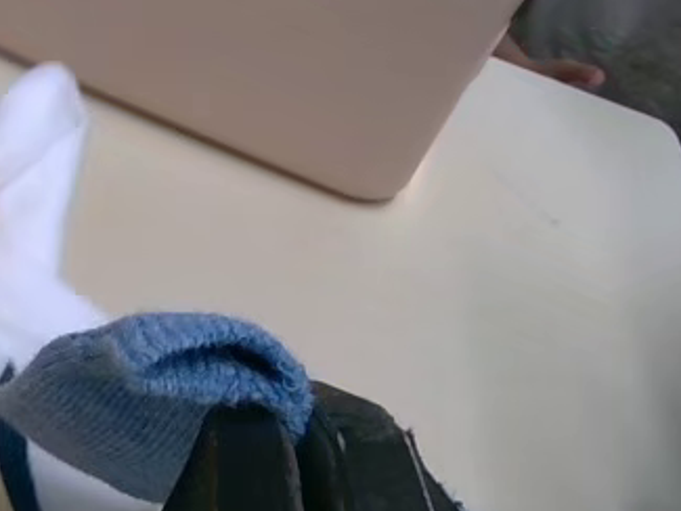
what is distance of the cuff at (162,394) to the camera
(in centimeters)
8
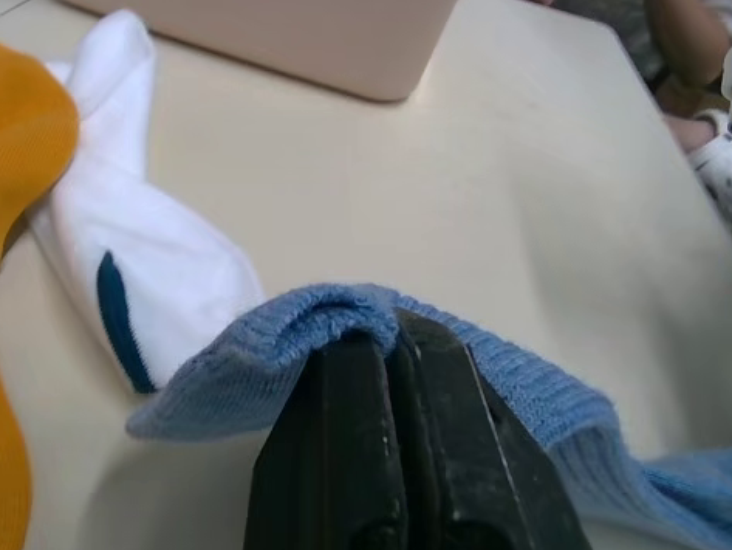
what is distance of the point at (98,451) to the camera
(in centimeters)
15
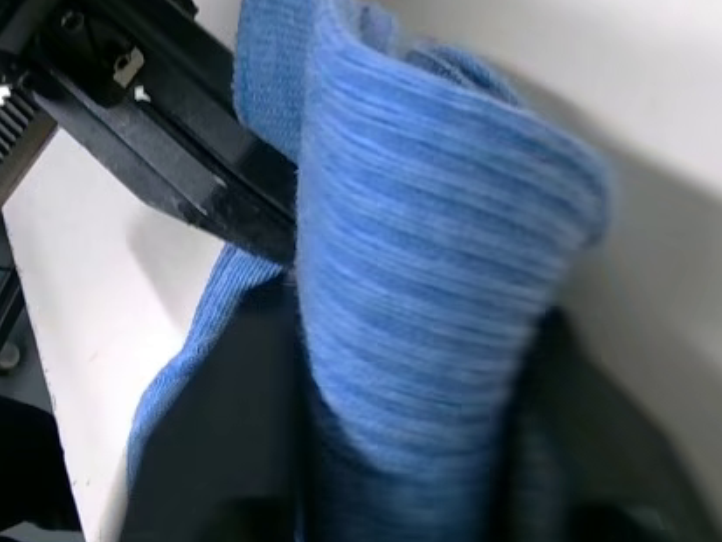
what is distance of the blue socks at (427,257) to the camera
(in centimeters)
6
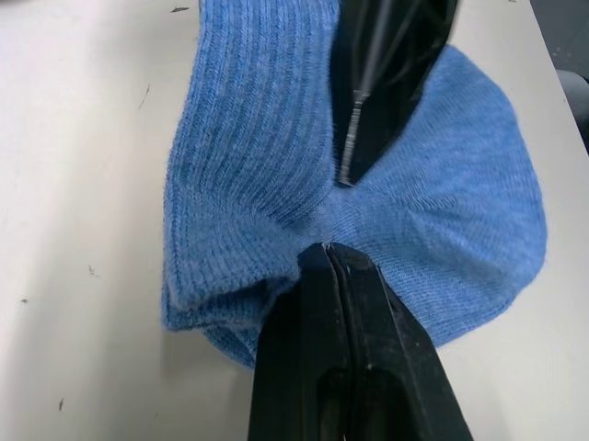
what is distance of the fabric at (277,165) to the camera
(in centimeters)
8
